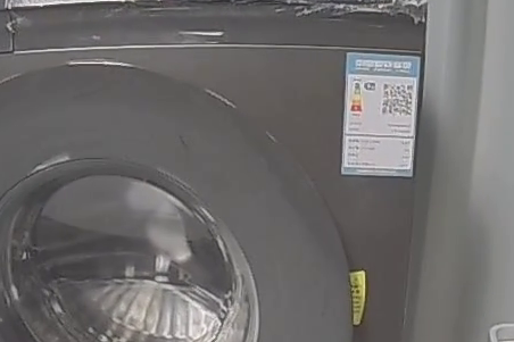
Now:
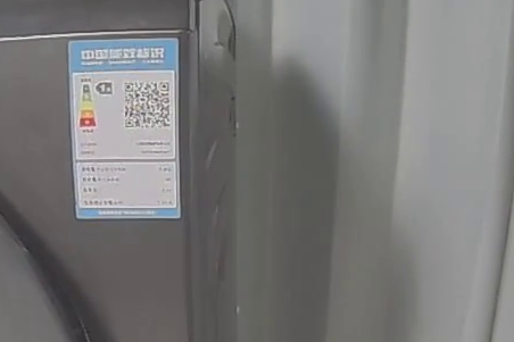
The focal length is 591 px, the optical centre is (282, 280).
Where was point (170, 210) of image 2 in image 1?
[406, 171]
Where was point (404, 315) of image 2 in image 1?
[477, 282]
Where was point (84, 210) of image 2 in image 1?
[347, 169]
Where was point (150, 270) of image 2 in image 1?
[390, 215]
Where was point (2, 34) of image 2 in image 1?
[299, 43]
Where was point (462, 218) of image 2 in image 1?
out of view
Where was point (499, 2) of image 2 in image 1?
out of view
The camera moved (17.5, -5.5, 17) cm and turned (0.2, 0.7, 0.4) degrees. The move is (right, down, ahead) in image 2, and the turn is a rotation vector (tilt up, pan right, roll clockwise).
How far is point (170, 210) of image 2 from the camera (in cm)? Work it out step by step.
Same point in image 1: (406, 171)
Lens distortion: small
With the camera's turn undone = (406, 171) rotated by (-0.2, -0.7, -0.4) degrees = (398, 173)
Parallax in x = 398 − 170 = 228 px
Pixels from centre = 398 − 282 = 116 px
Depth = (focal length × move right − pixels from centre × move ahead) / parallax = (591 × 17.5 − 116 × 17) / 228 = (10342.5 − 1972) / 228 = 8370.5 / 228 = 36.7 cm
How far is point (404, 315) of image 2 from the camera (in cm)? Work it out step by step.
Same point in image 1: (477, 282)
Lens distortion: too large to triangulate
Depth by eye ≈ 102.6 cm
